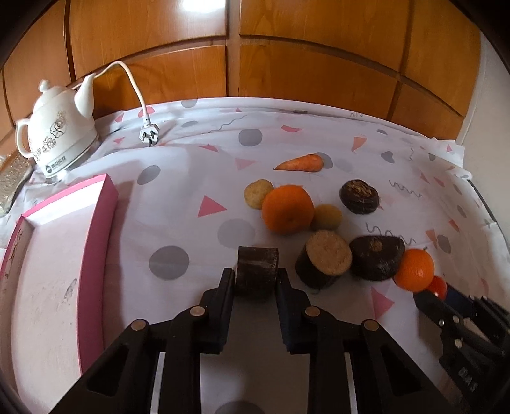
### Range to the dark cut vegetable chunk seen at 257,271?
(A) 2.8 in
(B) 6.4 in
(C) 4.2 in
C

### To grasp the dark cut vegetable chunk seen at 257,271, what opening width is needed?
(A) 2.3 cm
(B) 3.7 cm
A

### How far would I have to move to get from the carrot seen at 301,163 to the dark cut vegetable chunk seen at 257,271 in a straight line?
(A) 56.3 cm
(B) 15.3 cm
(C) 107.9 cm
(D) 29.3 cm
B

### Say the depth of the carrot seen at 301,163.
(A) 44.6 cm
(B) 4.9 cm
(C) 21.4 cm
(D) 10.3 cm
C

